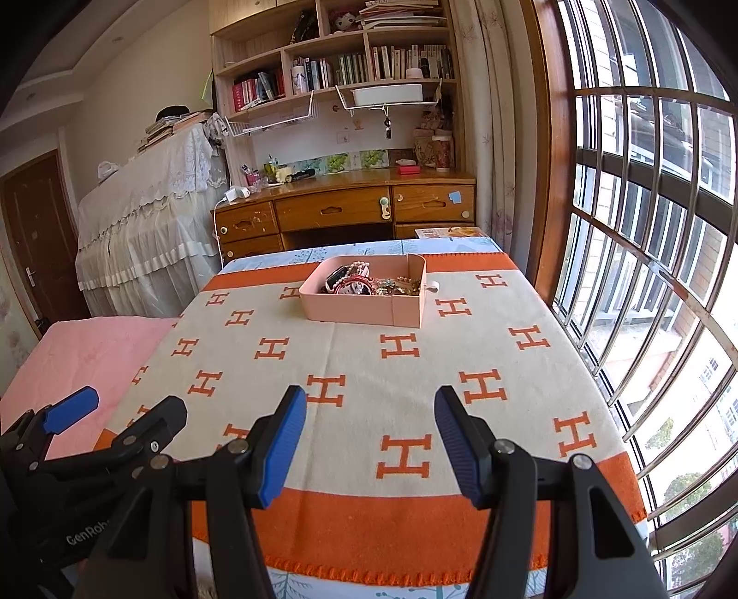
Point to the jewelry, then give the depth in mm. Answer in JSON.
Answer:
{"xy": [365, 283], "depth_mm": 412}

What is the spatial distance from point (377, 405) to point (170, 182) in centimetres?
151.2

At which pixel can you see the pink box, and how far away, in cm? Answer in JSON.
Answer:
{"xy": [365, 314], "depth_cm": 38.3}

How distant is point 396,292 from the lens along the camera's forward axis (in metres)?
0.43

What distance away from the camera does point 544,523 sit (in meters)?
0.15

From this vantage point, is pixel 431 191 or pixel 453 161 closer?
pixel 431 191

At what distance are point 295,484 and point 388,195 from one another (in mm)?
1035

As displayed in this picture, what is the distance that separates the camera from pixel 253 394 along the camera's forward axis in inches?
12.10

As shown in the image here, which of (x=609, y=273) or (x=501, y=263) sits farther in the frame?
(x=609, y=273)

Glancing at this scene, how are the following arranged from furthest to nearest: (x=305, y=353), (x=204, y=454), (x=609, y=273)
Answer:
(x=609, y=273)
(x=305, y=353)
(x=204, y=454)

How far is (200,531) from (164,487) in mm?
208

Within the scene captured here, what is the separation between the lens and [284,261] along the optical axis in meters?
0.62

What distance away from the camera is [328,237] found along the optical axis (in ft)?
4.09

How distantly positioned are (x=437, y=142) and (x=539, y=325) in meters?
1.05

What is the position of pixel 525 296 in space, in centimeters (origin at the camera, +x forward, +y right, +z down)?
(40.0, 24.7, -3.4)

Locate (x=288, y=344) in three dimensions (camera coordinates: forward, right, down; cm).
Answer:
(37.7, -11.3, 3.7)

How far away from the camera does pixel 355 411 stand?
27.8 centimetres

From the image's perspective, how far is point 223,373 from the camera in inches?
13.40

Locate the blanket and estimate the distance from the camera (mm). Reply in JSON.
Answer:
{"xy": [351, 369], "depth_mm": 326}

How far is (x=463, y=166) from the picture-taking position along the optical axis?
3.508 ft
